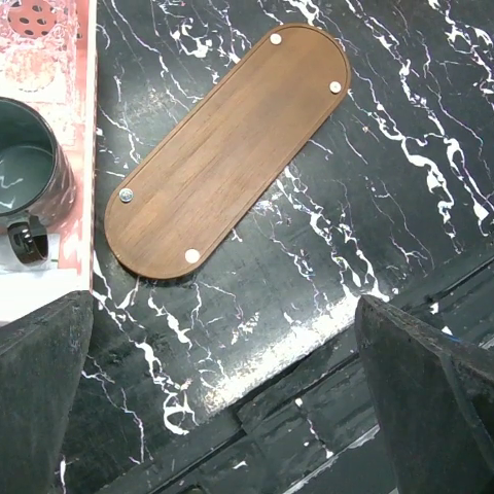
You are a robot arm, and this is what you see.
Query: Is the flat oval wooden tray at column 227, row 149 beyond where the jaws end up after a 0.1 m advance along their pointing direction?
a: No b: Yes
Result: b
